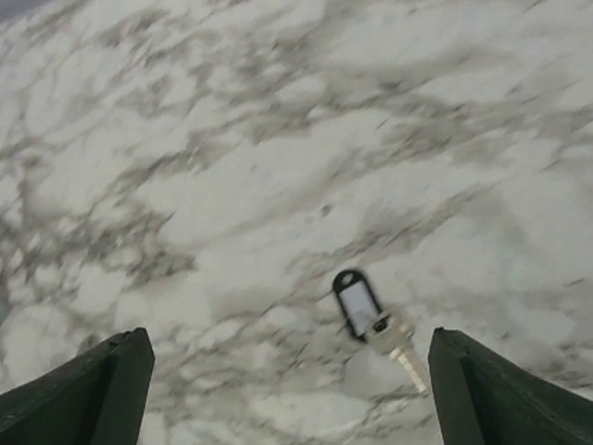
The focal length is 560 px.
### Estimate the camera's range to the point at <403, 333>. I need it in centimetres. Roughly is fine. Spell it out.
thirty centimetres

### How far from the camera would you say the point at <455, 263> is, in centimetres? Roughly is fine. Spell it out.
thirty centimetres

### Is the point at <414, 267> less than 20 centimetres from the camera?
no

